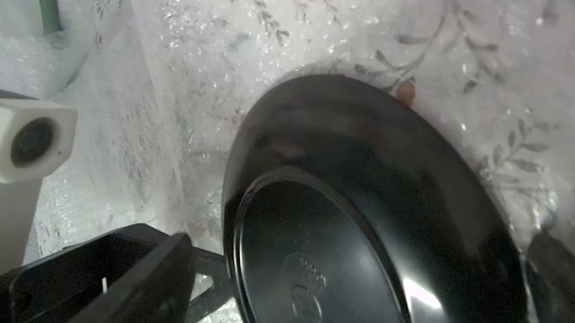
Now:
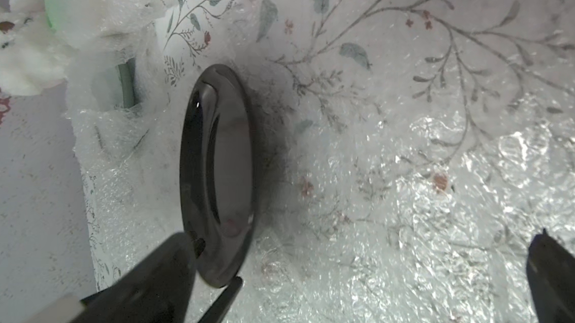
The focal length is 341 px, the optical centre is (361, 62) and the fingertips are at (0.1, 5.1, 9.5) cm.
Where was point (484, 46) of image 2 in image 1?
out of view
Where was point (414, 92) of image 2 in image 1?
out of view
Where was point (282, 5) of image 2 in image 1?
out of view
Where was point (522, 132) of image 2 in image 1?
[527, 4]
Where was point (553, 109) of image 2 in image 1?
out of view
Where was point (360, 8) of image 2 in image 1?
out of view
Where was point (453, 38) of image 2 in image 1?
out of view
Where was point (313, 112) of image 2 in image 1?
[248, 22]
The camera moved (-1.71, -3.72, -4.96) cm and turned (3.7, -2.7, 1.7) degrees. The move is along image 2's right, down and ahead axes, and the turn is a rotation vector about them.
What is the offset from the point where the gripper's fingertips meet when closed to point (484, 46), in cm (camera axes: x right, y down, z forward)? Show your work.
Same point in image 1: out of view, so can't triangulate
Depth by eye ≈ 15.0 cm
Right of the camera = (x - centre x) × depth / focal length = (484 - 361) × 15.0 / 341 = 5.4 cm
Down from the camera = (y - centre y) × depth / focal length = (46 - 62) × 15.0 / 341 = -0.7 cm
From the fingertips = (right, down, depth) - fingertips = (5.4, -0.7, 15.0) - (0.1, 5.1, 9.5) = (5.3, -5.8, 5.5) cm
Between the fingers? no
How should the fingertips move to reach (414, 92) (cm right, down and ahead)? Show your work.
Same point in image 1: out of view, so can't triangulate
Depth by eye ≈ 17.4 cm
Right of the camera = (x - centre x) × depth / focal length = (414 - 361) × 17.4 / 341 = 2.7 cm
Down from the camera = (y - centre y) × depth / focal length = (92 - 62) × 17.4 / 341 = 1.5 cm
From the fingertips = (right, down, depth) - fingertips = (2.7, 1.5, 17.4) - (0.1, 5.1, 9.5) = (2.6, -3.6, 7.9) cm
Between the fingers? no
